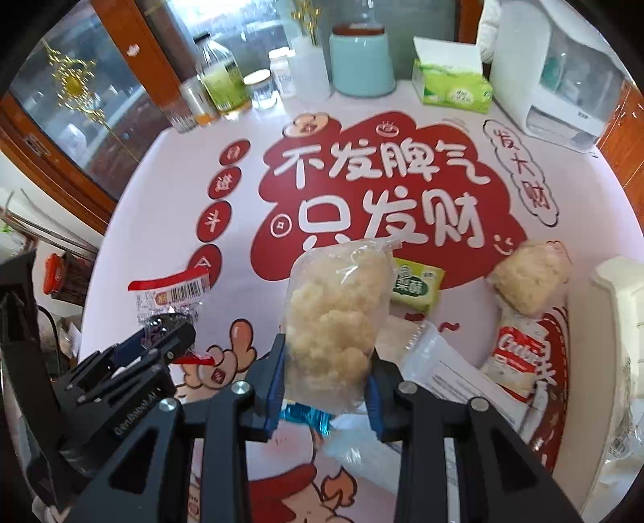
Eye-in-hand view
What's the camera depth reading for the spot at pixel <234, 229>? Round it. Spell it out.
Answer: Twenty-eight centimetres.
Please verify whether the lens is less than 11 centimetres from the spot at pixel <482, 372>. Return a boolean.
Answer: False
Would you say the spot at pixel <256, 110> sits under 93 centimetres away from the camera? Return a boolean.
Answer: True
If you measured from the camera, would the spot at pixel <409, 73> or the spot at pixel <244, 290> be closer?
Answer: The spot at pixel <244, 290>.
